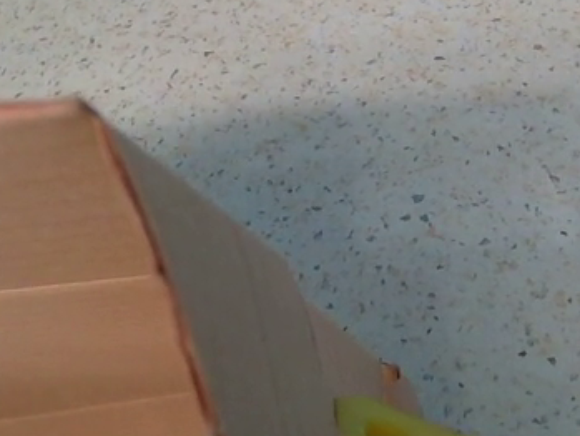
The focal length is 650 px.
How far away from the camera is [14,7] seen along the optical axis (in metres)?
0.381

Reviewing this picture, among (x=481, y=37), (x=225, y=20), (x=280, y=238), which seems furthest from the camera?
(x=225, y=20)

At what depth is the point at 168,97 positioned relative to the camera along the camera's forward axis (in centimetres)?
30.1

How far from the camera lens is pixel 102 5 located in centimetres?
35.6

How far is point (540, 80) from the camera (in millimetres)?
246

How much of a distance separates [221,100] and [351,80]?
0.192 feet

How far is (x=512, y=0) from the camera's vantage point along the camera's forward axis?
27.3 centimetres

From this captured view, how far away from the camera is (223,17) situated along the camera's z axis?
322 mm

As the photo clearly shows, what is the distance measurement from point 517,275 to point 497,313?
0.015 metres

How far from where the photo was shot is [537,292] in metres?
0.203

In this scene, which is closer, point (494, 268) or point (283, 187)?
point (494, 268)

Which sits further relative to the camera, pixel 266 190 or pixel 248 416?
pixel 266 190

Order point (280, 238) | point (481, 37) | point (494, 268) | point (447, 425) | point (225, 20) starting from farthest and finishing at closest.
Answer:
point (225, 20) → point (481, 37) → point (280, 238) → point (494, 268) → point (447, 425)

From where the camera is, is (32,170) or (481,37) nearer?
(32,170)

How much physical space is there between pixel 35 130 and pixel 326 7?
0.897 ft

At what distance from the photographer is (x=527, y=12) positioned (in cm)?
26.7

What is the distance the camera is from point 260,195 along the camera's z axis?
0.837ft

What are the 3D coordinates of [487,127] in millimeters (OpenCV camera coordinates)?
(75, -34, 242)

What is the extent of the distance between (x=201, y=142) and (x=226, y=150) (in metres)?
0.014

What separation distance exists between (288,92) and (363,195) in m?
0.067

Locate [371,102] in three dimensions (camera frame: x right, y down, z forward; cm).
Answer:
(3.4, -4.8, 26.5)

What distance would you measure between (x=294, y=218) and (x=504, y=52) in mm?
110

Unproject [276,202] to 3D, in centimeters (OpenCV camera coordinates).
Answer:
(-0.5, -0.6, 25.1)
